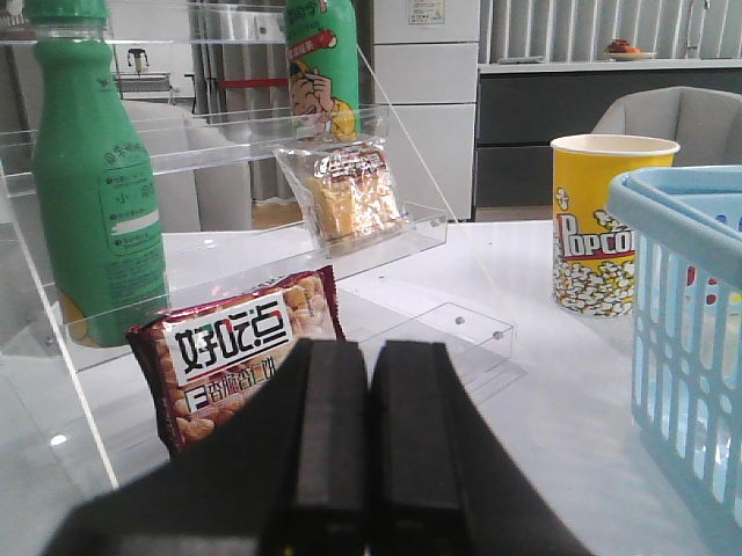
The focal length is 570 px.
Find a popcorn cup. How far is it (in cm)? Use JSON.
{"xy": [594, 246], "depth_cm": 57.6}
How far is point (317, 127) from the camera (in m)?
0.505
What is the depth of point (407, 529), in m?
0.069
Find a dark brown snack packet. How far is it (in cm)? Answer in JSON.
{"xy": [210, 353], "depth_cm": 33.8}
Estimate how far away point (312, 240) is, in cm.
50.1
